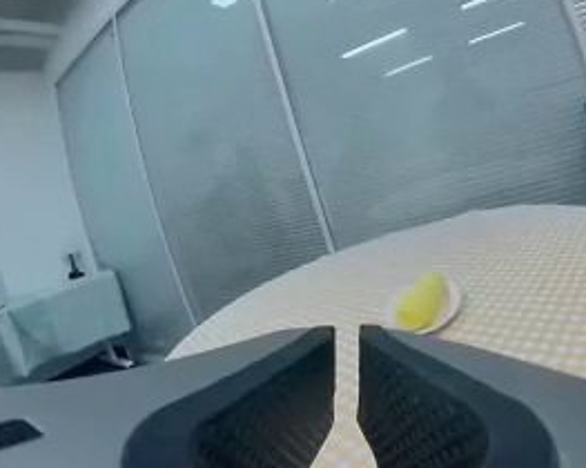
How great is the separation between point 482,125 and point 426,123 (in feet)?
0.622

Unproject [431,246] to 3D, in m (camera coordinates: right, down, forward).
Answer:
(0.350, 0.040, 0.824)

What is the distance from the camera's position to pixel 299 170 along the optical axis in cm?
136.4

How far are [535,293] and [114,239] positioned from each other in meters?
2.553

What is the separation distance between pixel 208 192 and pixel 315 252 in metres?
0.641

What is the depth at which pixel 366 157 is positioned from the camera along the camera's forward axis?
3.932ft

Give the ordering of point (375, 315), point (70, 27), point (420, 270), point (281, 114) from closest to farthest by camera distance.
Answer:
point (375, 315), point (420, 270), point (281, 114), point (70, 27)

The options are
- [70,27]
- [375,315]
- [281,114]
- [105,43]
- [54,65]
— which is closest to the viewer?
[375,315]

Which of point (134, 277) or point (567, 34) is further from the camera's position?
point (134, 277)

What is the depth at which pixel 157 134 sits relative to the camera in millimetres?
1804

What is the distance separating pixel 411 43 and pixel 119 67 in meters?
1.786

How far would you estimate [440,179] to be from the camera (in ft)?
3.538

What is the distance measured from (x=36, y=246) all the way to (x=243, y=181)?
6.826 ft

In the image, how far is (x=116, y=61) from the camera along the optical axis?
6.120ft

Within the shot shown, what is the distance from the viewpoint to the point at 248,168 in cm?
150.6

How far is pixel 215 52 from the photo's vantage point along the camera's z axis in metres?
1.429

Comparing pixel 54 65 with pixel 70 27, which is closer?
pixel 70 27

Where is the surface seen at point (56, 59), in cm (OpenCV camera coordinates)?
(-201.6, -133.2, 232.4)

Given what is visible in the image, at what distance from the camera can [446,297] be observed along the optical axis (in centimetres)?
50.8

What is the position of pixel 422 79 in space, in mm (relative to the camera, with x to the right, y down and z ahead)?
(432, -516, 999)

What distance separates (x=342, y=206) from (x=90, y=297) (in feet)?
6.685

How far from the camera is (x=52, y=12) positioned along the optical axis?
7.258 ft

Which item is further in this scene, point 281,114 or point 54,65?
point 54,65
